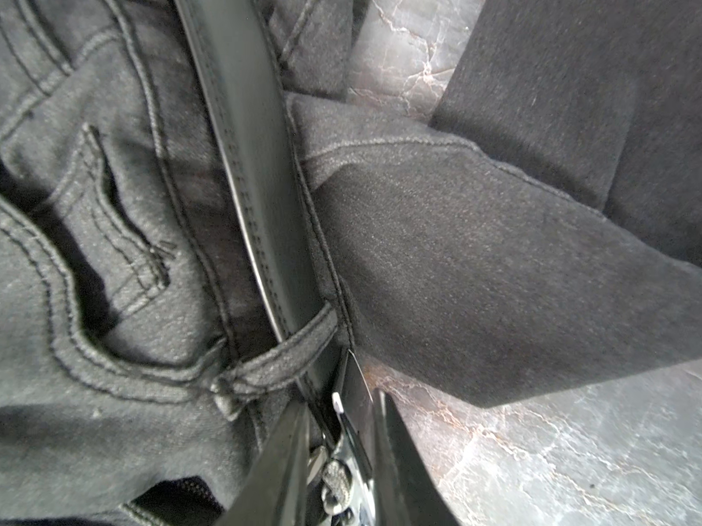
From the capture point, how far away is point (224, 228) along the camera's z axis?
3.57 inches

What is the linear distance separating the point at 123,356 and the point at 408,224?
108mm

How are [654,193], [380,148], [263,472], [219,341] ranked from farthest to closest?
[654,193]
[380,148]
[219,341]
[263,472]

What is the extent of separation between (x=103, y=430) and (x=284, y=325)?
62 mm

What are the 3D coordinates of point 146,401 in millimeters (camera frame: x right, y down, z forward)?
(-62, 39, 87)

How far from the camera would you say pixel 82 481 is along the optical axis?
8.9 centimetres

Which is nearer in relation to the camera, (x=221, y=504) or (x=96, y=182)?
(x=96, y=182)

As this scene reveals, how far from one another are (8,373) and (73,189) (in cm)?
5.0

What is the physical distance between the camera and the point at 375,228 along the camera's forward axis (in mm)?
129

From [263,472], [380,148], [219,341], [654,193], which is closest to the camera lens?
[263,472]

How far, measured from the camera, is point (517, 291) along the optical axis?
12.3 cm

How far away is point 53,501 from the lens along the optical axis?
0.289 feet

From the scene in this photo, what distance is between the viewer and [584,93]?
0.153 meters

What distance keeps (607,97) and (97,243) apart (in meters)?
0.222

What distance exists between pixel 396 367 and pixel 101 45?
6.28 inches

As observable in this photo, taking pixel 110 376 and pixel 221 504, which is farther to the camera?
pixel 221 504

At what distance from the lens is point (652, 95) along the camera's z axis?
151mm

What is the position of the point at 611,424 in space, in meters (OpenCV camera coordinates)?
(0.130, 0.076, 0.158)

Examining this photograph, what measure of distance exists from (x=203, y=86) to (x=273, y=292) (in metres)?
0.059

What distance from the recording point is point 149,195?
79 millimetres

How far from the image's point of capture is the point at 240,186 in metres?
0.086

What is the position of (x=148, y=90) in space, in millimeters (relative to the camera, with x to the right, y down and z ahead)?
(-57, -45, 79)

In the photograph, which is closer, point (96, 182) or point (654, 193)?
point (96, 182)
